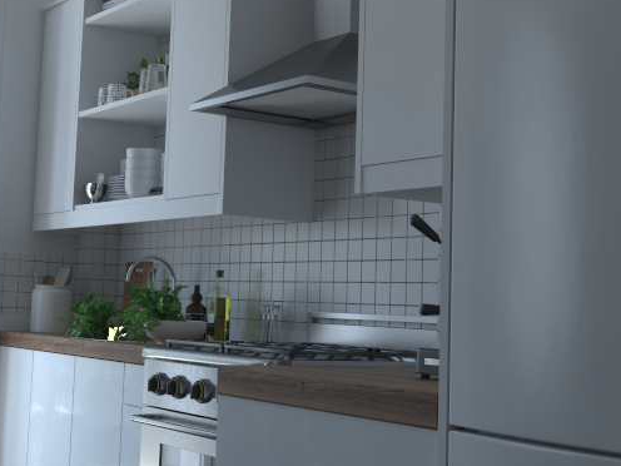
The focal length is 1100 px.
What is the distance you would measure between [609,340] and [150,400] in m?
1.87

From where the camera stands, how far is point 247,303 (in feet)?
13.7

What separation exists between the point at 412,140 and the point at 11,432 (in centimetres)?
263

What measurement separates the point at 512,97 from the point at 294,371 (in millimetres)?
927

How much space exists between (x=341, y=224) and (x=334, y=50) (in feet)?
2.26

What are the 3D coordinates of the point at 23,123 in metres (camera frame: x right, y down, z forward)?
(-1.31, -0.50, 4.92)

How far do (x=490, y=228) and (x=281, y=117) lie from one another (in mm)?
1828

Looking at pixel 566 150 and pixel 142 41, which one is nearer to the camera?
pixel 566 150

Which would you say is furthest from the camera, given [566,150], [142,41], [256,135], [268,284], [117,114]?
[142,41]

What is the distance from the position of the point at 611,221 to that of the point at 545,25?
38cm

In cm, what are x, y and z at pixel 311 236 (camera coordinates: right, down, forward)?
(0, 1, 390)

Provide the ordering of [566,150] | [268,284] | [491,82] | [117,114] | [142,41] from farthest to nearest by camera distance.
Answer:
[142,41]
[117,114]
[268,284]
[491,82]
[566,150]

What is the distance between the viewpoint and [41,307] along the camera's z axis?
15.6ft

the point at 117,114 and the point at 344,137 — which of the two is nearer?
the point at 344,137

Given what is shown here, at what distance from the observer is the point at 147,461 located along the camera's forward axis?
3.40 metres

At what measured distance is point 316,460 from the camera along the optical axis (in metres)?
2.46

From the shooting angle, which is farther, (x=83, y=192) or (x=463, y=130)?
(x=83, y=192)

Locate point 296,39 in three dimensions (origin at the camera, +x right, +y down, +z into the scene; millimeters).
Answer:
(-51, -684, 3883)

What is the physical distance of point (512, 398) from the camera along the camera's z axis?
1996 millimetres

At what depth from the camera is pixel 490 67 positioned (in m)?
2.10

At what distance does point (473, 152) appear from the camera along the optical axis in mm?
2120

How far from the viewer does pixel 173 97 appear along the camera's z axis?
3.98 metres

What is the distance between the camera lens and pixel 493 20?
82.4 inches
